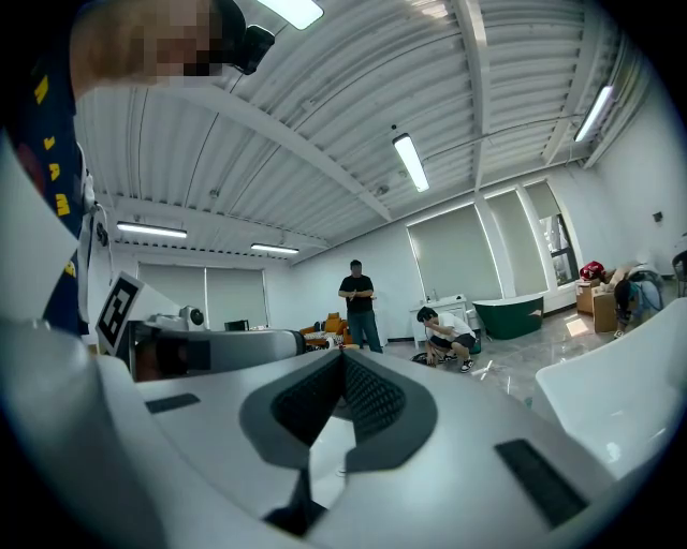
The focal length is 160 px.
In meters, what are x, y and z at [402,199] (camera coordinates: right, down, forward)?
(1.244, -1.476, 3.113)

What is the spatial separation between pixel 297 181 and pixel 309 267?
3338mm

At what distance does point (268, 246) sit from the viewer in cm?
333.5

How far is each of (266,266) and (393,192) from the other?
4.386 m

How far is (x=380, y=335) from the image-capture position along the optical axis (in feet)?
11.587

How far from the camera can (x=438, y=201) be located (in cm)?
291.2

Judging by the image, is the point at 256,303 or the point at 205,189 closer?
the point at 205,189

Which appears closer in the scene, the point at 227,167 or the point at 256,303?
the point at 227,167

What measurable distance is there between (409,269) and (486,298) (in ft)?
5.822

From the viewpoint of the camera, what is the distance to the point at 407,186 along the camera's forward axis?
266.0 cm

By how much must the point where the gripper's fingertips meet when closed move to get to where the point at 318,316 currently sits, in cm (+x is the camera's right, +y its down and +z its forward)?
(-74.9, 140.0, 481.0)

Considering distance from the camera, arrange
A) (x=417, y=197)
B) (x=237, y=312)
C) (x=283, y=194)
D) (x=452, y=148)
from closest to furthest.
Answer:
(x=452, y=148), (x=283, y=194), (x=417, y=197), (x=237, y=312)

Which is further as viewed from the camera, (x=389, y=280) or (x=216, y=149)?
(x=389, y=280)

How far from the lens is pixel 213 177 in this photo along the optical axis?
63.19 inches

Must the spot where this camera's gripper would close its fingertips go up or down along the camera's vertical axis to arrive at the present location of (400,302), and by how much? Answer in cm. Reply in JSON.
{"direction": "down", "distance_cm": 69.8}

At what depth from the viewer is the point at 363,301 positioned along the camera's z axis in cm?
264.3

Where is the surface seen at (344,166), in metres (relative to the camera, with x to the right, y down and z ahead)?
(0.022, -1.459, 2.044)

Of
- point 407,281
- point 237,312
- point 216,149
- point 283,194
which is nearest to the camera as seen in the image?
point 216,149

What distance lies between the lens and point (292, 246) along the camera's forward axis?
458.3 centimetres

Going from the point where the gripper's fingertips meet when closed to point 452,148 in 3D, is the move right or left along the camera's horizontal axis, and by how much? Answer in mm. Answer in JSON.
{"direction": "right", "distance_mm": 1421}

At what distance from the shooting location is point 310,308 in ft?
16.732

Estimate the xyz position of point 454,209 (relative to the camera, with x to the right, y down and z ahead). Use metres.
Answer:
(2.474, -1.346, 3.032)

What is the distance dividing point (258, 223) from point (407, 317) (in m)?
3.798

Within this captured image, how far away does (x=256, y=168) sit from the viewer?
1716 millimetres

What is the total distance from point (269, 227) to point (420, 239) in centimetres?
333.1

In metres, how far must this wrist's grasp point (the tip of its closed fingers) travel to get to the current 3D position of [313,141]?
2.133

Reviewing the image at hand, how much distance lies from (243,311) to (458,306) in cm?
534.7
